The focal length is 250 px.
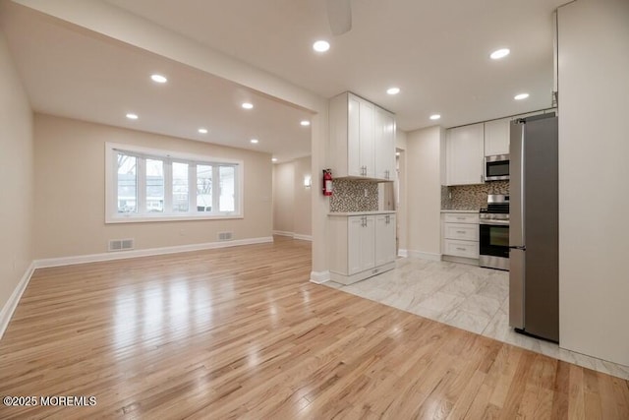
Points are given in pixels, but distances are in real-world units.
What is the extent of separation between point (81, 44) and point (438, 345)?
174 inches

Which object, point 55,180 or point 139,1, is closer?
point 139,1

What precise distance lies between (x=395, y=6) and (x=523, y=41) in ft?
4.91

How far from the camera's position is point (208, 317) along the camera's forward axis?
2.61 m

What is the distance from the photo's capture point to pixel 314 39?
2.50 metres

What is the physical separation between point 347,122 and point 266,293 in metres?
2.60

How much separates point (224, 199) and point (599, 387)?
734 centimetres

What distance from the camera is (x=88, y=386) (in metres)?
1.60

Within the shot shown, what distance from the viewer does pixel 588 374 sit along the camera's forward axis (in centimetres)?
174

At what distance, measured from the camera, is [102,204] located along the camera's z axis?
5184 mm

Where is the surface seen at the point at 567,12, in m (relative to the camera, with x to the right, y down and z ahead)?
(2.05, -1.60, 2.05)

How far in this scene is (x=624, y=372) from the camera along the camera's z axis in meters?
1.75

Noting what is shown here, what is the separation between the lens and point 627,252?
5.89ft

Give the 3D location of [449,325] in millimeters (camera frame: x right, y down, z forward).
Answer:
(1309, 1114, 2455)

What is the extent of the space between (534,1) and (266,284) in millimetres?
4035

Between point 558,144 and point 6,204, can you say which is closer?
point 558,144

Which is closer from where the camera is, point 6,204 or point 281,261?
point 6,204

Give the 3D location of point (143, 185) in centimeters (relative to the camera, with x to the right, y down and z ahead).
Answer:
(-392, -57, 583)

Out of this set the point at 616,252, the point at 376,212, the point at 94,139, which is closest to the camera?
the point at 616,252

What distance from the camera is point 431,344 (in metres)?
2.11

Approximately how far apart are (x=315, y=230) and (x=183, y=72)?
2.65 meters

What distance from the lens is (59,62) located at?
114 inches

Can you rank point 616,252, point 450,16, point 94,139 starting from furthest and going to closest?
point 94,139
point 450,16
point 616,252
